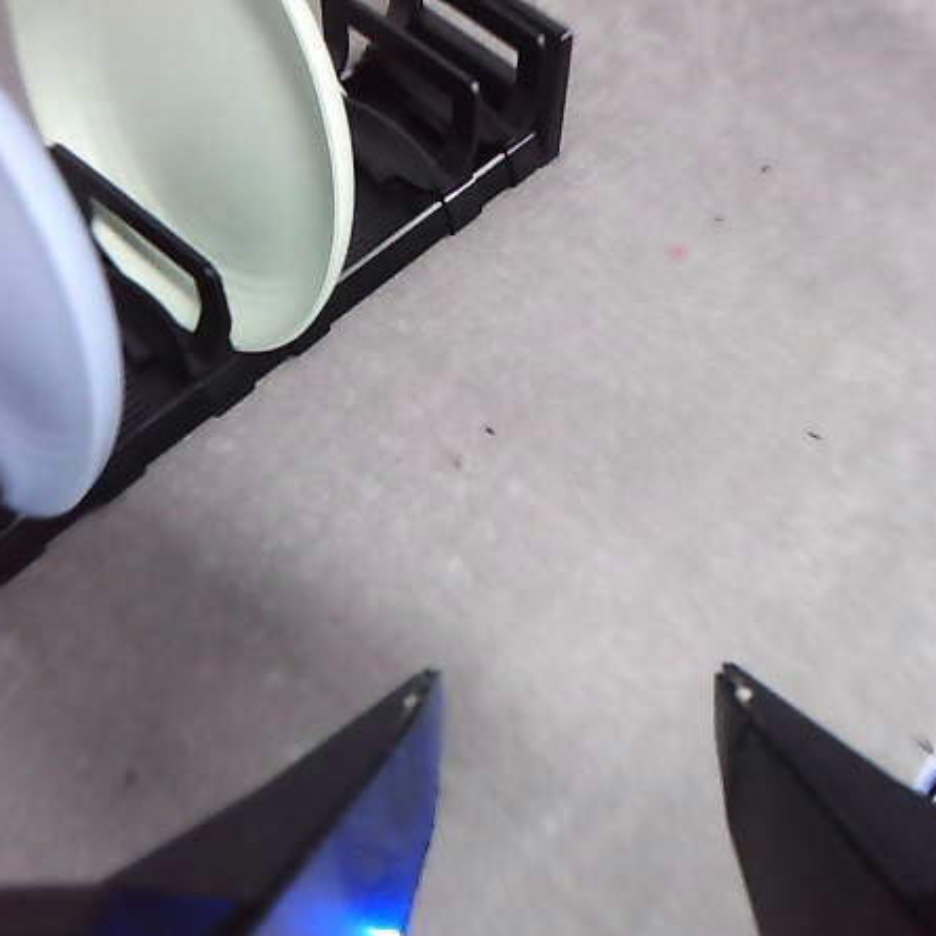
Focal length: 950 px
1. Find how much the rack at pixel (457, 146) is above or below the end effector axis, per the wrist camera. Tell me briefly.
Just 7.2 centimetres up.
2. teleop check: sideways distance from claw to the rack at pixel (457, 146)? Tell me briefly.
Maybe 6.4 centimetres to the left.
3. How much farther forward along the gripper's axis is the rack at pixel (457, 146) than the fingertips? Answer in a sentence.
The rack at pixel (457, 146) is 42.6 centimetres ahead.
